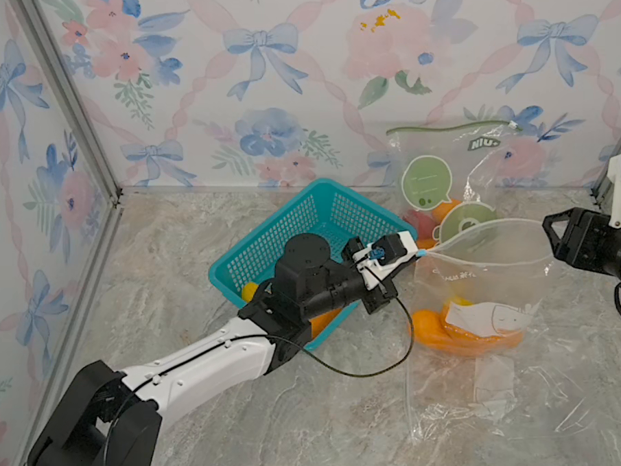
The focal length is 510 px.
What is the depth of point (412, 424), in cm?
87.6
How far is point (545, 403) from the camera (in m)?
0.900
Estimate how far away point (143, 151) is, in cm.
119.0
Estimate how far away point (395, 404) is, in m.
0.904
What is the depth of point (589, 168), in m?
1.229
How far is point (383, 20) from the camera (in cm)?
95.2
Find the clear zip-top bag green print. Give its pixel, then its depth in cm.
(435, 166), 97.5 cm
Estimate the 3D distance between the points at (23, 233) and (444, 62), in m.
0.852
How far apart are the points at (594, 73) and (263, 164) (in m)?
0.732
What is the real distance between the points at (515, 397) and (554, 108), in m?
0.612
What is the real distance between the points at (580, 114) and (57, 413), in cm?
111.3
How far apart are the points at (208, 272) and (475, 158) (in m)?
0.551
